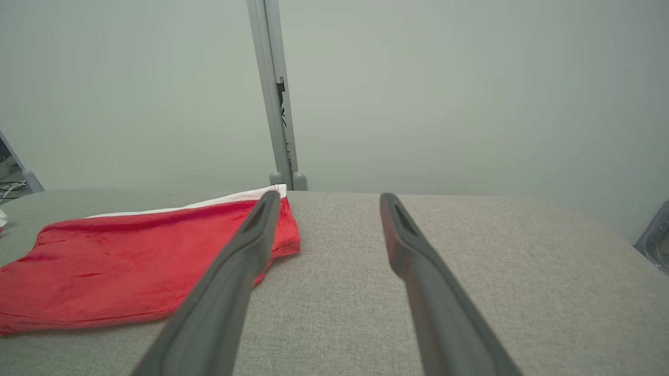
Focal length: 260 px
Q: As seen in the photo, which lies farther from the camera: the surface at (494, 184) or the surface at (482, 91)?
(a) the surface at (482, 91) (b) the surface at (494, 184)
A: (b) the surface at (494, 184)
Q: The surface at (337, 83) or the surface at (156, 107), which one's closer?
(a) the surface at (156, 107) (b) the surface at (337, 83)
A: (b) the surface at (337, 83)
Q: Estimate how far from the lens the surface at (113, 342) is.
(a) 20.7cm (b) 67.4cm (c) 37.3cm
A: (a) 20.7cm
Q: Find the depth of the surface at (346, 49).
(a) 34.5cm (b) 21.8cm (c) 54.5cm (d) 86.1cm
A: (c) 54.5cm
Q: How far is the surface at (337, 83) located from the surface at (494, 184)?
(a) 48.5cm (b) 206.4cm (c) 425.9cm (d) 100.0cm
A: (a) 48.5cm
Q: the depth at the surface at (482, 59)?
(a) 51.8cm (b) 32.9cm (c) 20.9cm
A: (a) 51.8cm
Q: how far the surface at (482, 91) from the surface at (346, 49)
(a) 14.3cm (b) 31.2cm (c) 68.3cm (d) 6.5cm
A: (b) 31.2cm
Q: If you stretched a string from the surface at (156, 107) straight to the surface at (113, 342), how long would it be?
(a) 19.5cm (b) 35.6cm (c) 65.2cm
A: (c) 65.2cm
